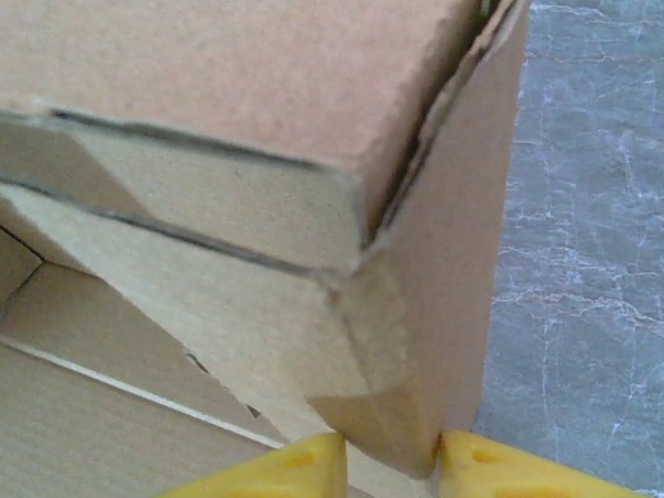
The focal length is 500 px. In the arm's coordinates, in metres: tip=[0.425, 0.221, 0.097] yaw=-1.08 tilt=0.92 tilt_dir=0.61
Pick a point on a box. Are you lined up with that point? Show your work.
Box: at (243, 174)
Going straight down, the gripper lands at: (394, 454)
Offset right in the picture ≈ -0.005 m
Offset up in the picture ≈ 0.018 m
Picture right, in the arm's axes = (cos(yaw), sin(yaw)) = (cos(-1.08), sin(-1.08)) = (0.471, -0.882)
Picture up, in the arm's axes = (-sin(yaw), cos(yaw)) = (0.882, 0.471)
Move = offset right × picture right + offset up × picture up = -0.005 × (0.471, -0.882) + 0.018 × (0.882, 0.471) = (0.014, 0.013) m
Target = tip + move = (0.425, 0.221) + (0.014, 0.013) = (0.439, 0.234) m
Distance to move = √(0.014² + 0.013²) = 0.019 m
Lined up (within 0.02 m)? 0.019 < 0.02, so yes
